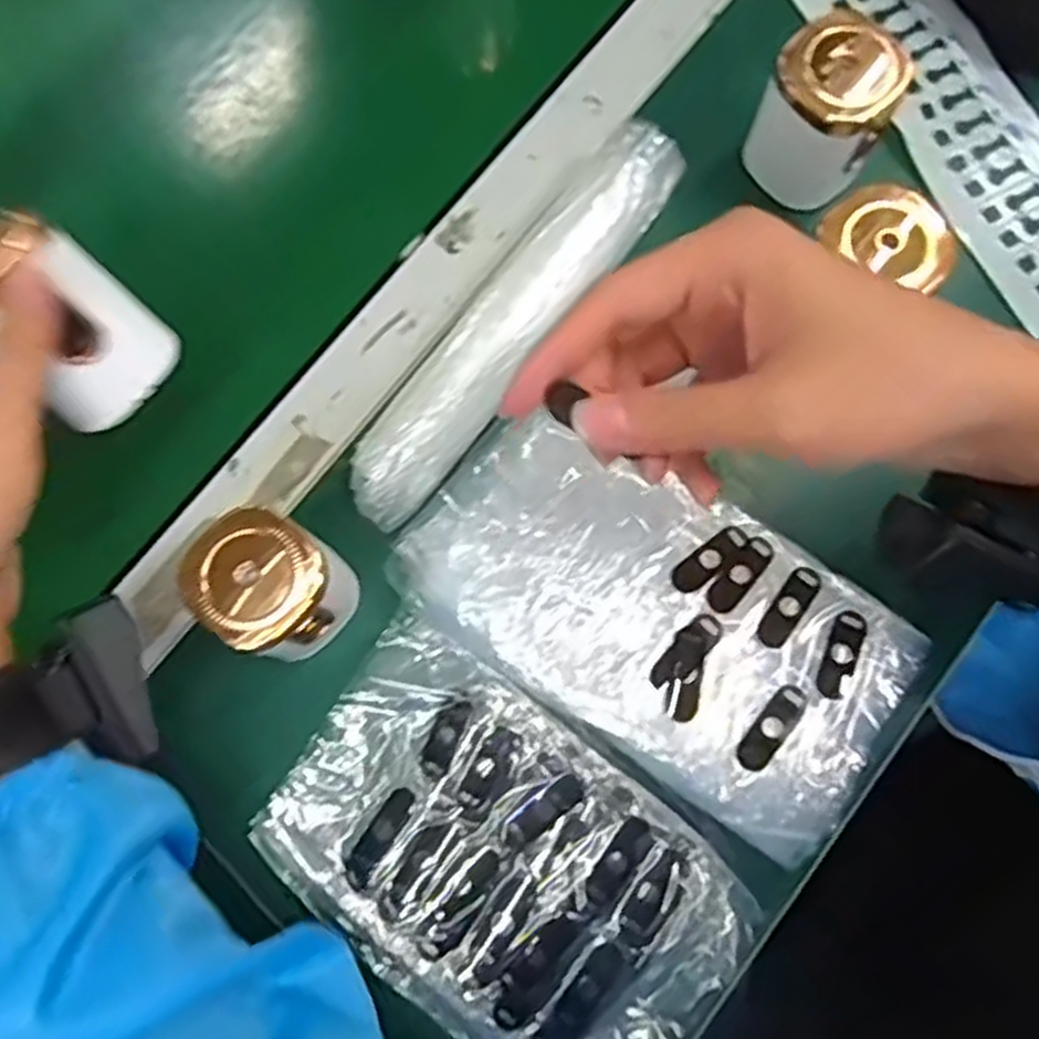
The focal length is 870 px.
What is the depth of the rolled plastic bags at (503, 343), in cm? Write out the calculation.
Edges: (666, 133), (357, 509)
Actual size ≈ 23.6 cm
Apparent size = √((666 − 357)² + (509 − 133)²) = 487 px
Depth = focal length × actual size ÷ apparent size = 870 × 23.6 ÷ 487 = 42.2 cm
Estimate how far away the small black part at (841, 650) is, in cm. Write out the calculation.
Edges: (854, 612), (827, 698)
Actual size ≈ 4.0 cm
Apparent size = √((854 − 827)² + (698 − 612)²) = 90 px
Depth = focal length × actual size ÷ apparent size = 870 × 4.0 ÷ 90 = 38.7 cm
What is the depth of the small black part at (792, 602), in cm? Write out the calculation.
Edges: (813, 570), (763, 645)
Actual size ≈ 4.0 cm
Apparent size = √((813 − 763)² + (645 − 570)²) = 90 px
Depth = focal length × actual size ÷ apparent size = 870 × 4.0 ÷ 90 = 38.7 cm
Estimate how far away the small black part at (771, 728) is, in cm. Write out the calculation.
Edges: (799, 688), (743, 767)
Actual size ≈ 4.2 cm
Apparent size = √((799 − 743)² + (767 − 688)²) = 97 px
Depth = focal length × actual size ÷ apparent size = 870 × 4.2 ÷ 97 = 37.7 cm
